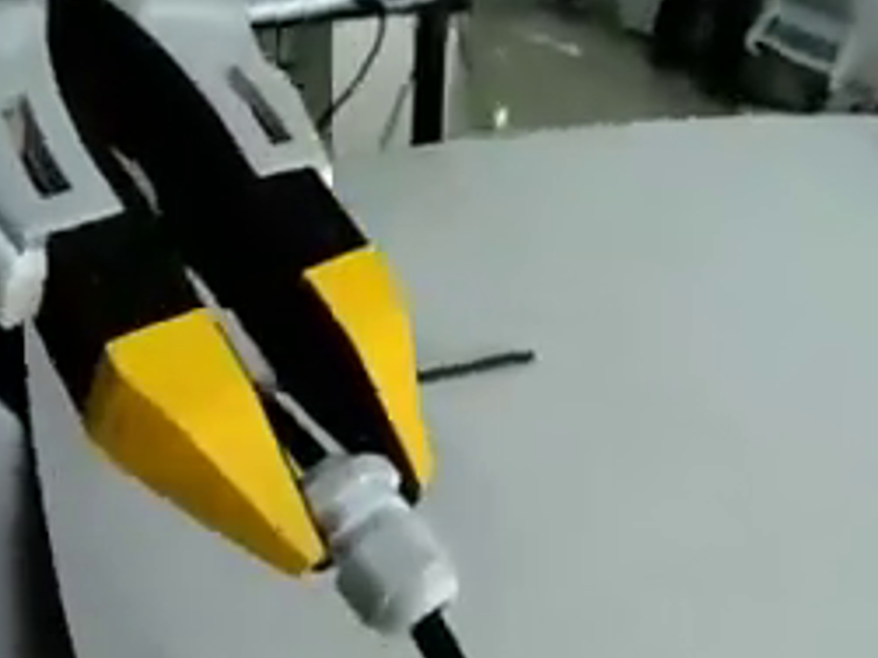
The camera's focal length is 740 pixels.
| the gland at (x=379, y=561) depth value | 11.9 cm |
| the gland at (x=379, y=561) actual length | 3.1 cm |
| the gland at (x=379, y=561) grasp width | 1.7 cm |
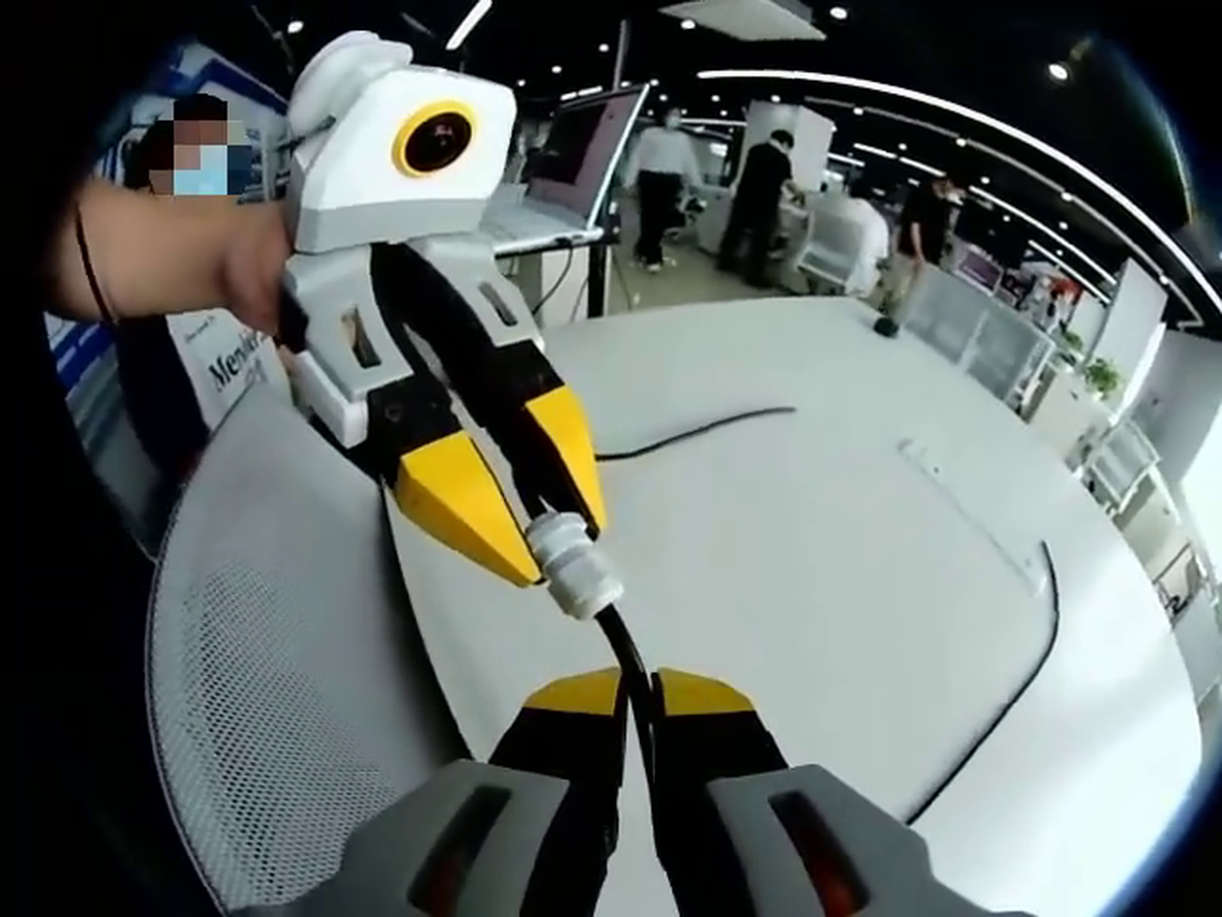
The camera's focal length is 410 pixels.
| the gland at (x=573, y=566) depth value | 11.0 cm |
